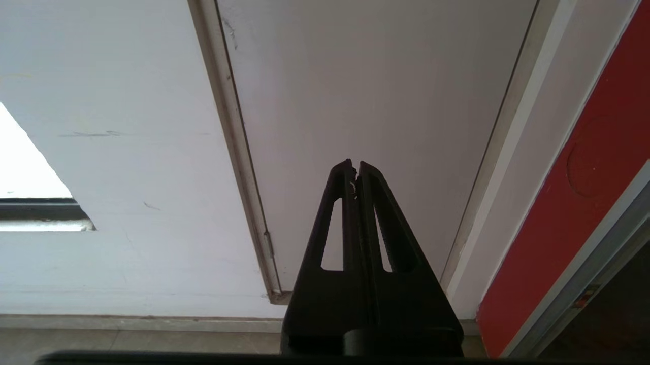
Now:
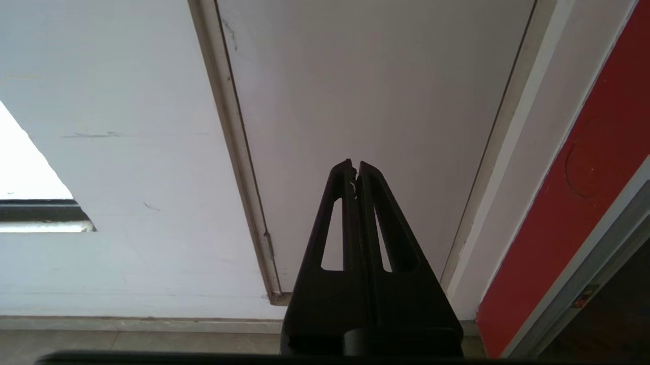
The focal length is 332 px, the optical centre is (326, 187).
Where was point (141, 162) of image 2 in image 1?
[140, 161]
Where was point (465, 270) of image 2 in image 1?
[466, 269]
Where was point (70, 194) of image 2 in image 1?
[69, 193]
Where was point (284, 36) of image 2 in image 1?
[284, 34]
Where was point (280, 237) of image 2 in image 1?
[280, 236]
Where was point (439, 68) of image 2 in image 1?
[440, 67]
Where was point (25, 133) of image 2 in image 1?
[24, 131]
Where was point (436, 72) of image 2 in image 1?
[438, 71]
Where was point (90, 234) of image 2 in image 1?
[89, 233]
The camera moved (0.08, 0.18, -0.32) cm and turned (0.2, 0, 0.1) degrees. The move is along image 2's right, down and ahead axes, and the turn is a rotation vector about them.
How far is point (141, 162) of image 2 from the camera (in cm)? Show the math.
In image 1: (140, 161)
Lens distortion: small
Corrected for the turn = (140, 161) rotated by (-0.2, 0, -0.1) degrees = (140, 162)
Parallax in x = 140 - 141 = -1 px, too small to triangulate
Estimated depth ≈ 81.8 cm
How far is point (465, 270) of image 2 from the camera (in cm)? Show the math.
In image 1: (466, 269)
Lens distortion: small
Corrected for the turn = (466, 269) rotated by (-0.2, 0, -0.1) degrees = (466, 270)
Parallax in x = 466 - 465 = 1 px, too small to triangulate
Estimated depth ≈ 107.4 cm
